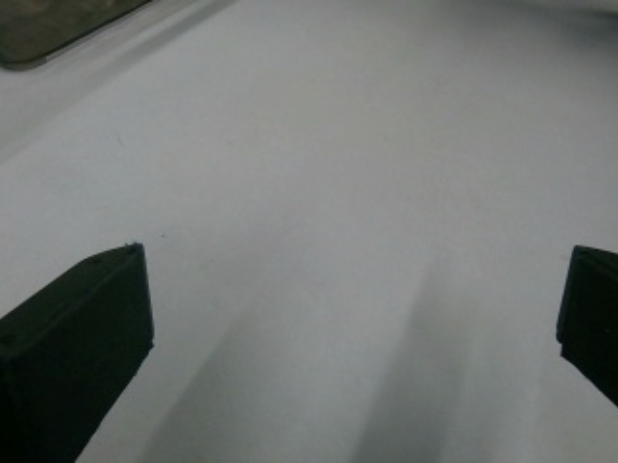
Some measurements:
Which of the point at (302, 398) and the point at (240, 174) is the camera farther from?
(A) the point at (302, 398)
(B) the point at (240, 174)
B
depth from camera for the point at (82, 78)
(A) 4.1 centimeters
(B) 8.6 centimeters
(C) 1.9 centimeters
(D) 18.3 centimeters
D
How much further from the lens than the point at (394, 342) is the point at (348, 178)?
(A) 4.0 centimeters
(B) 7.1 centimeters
A
